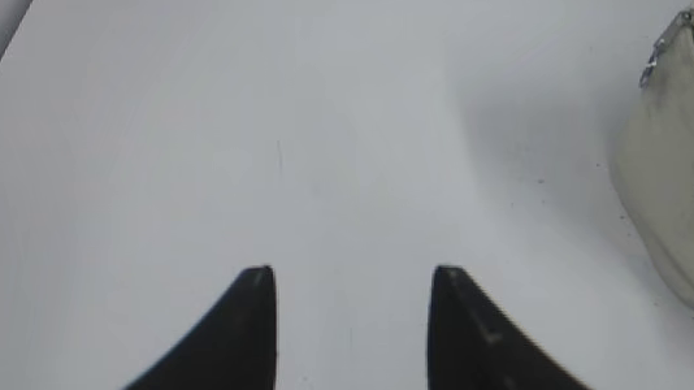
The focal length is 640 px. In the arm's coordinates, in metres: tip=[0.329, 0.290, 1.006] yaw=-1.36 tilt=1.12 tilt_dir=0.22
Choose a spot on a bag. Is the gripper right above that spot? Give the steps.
Bag: pixel (688, 187)
Going straight down, the gripper lands: below the picture
Gap right in the picture: about 0.190 m
Gap up in the picture: about 0.172 m
Picture right, in the arm's axes = (cos(yaw), sin(yaw)) = (cos(-1.36), sin(-1.36)) = (0.209, -0.978)
Picture up, in the arm's axes = (-sin(yaw), cos(yaw)) = (0.978, 0.209)
Move = gap right * picture right + gap up * picture up = 0.190 * (0.209, -0.978) + 0.172 * (0.978, 0.209) = (0.208, -0.150) m
New position = tip + move = (0.329, 0.290) + (0.208, -0.150) = (0.537, 0.140) m
Length of the move = sqrt(0.208^2 + (-0.150)^2) = 0.256 m
Lined up (within 0.02 m)? 0.256 >= 0.02, so no
